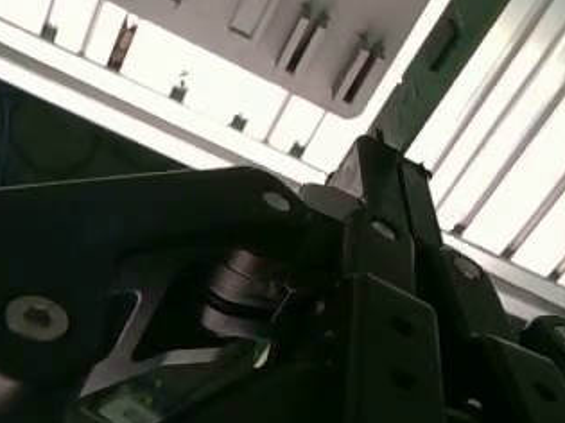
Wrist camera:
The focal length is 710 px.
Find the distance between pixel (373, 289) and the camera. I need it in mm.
About 98 mm.
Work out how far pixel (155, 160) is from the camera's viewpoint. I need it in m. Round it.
About 1.37 m.
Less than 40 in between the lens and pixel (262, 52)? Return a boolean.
True
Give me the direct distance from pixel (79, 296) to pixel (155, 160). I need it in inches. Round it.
About 52 in.
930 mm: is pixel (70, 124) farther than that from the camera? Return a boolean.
True
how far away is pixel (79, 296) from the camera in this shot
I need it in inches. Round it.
About 3 in.
